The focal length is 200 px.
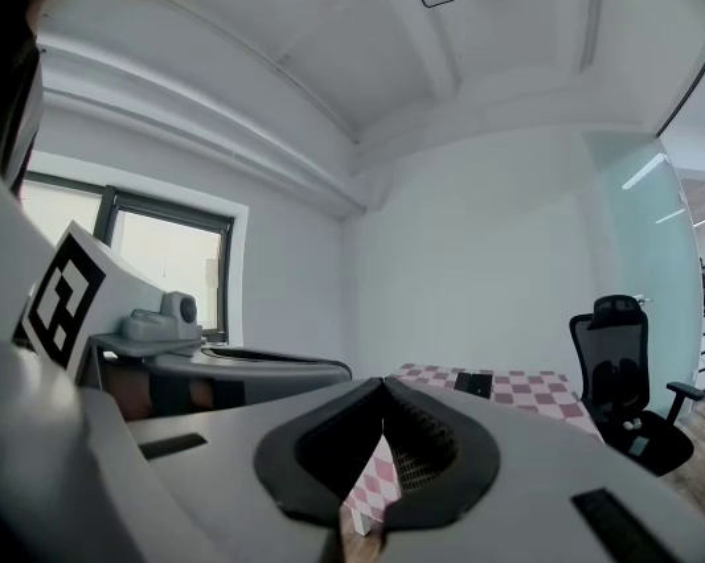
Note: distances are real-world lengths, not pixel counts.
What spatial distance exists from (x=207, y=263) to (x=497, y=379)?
196.4cm

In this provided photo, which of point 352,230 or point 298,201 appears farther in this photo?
point 352,230

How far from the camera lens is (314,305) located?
181.3 cm

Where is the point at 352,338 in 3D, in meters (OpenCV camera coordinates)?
(-0.007, 0.585, 2.002)

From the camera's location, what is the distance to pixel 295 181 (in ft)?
4.704

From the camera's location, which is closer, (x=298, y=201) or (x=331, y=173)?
(x=331, y=173)

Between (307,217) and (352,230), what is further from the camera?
(352,230)

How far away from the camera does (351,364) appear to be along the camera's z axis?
1.993 meters

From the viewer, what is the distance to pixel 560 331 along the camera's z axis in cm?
93.0

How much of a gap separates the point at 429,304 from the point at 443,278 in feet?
0.817

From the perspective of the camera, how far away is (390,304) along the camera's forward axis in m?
1.759

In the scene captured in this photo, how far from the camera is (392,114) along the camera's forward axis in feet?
6.535

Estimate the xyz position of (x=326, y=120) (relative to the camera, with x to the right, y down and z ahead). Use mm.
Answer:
(-364, -1843, 1950)

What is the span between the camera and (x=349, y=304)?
2042mm

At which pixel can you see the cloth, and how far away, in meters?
(474, 385), 0.533 meters

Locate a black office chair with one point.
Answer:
[626,382]

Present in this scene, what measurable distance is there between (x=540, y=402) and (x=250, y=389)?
32.57 inches

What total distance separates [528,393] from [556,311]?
924 millimetres

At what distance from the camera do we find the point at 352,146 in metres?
2.295
